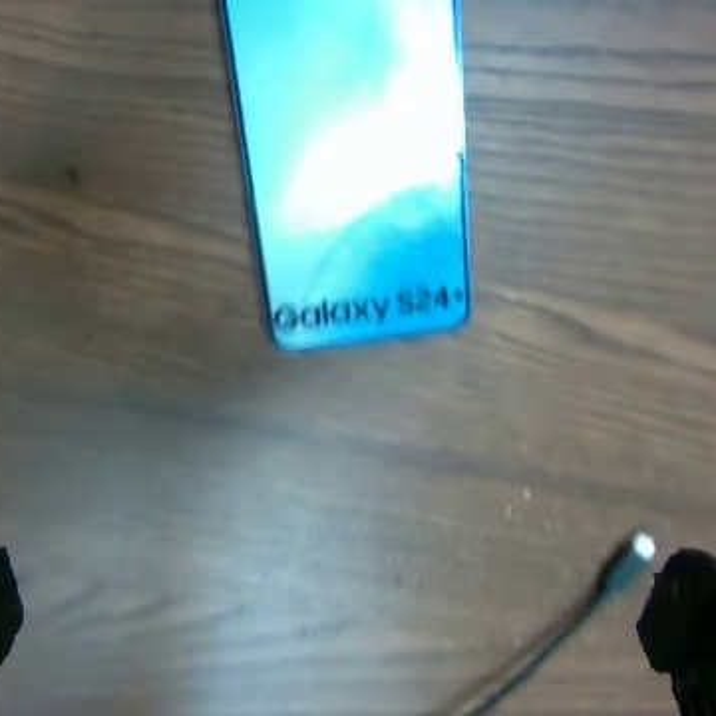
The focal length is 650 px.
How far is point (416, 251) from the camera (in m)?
0.230
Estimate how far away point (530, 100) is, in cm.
22.4
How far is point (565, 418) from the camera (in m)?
0.265
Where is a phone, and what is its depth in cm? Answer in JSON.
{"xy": [355, 181], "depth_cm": 22.1}
